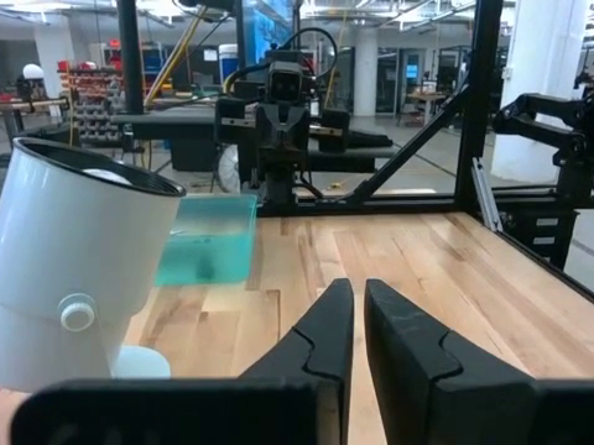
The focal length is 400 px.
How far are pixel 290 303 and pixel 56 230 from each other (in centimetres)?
24.0

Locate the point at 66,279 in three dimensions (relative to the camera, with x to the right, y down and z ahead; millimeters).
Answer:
(-117, 29, 210)

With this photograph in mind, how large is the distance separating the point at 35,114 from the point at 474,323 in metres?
3.65

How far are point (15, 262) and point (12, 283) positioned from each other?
1.2 cm

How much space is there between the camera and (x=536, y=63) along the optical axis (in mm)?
3085

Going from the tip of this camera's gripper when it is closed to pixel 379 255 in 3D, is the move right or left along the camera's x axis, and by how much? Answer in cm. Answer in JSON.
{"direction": "right", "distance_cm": 8.6}

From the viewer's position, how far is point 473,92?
1.998 ft

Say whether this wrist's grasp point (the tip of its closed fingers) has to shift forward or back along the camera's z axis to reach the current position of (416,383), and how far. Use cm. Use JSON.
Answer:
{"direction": "back", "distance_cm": 4.6}

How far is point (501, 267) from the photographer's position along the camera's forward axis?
46.0 centimetres

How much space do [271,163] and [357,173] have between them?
0.18 m

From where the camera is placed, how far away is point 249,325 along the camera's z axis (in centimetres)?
37.1

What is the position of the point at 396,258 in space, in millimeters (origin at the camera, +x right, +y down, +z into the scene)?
(122, 45, 484)

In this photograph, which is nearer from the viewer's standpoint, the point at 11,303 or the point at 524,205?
the point at 11,303

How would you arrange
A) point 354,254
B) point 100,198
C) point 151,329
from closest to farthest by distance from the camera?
point 100,198 → point 151,329 → point 354,254

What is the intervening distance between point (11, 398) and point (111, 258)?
16.3cm

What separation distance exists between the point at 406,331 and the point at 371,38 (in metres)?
3.49

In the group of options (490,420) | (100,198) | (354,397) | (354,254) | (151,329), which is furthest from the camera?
(354,254)

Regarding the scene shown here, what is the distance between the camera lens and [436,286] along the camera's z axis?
1.390ft

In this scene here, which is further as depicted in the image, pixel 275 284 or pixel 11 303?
pixel 275 284

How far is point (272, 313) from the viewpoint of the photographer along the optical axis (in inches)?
15.20

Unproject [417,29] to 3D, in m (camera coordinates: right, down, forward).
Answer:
(0.954, -1.527, 3.103)

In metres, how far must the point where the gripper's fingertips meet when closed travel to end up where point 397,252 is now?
0.41

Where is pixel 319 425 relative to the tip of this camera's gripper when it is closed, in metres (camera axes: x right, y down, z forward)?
(-0.015, -0.002, -0.073)

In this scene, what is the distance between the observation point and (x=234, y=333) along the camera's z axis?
360 mm

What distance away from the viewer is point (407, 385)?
6.6 cm

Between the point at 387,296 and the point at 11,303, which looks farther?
the point at 11,303

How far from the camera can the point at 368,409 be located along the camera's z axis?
26.6 centimetres
